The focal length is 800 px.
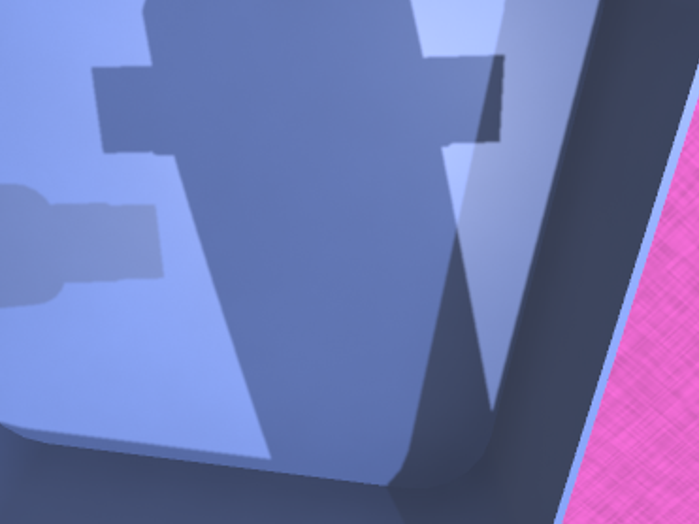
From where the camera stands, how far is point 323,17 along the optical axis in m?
0.249

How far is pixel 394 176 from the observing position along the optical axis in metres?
0.266

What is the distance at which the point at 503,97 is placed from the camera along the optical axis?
0.846 ft

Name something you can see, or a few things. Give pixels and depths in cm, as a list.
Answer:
- bin (242, 213): 26.9 cm

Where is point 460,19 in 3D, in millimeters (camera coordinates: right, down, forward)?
(33, -73, 250)

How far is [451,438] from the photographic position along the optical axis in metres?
0.300

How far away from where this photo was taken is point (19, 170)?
0.262 m

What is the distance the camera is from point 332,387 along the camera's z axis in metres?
0.291

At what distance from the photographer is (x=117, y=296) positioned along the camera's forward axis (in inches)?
10.94

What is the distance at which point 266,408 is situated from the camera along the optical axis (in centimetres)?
29.4

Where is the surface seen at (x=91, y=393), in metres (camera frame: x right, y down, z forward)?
(-0.095, 0.048, 0.290)
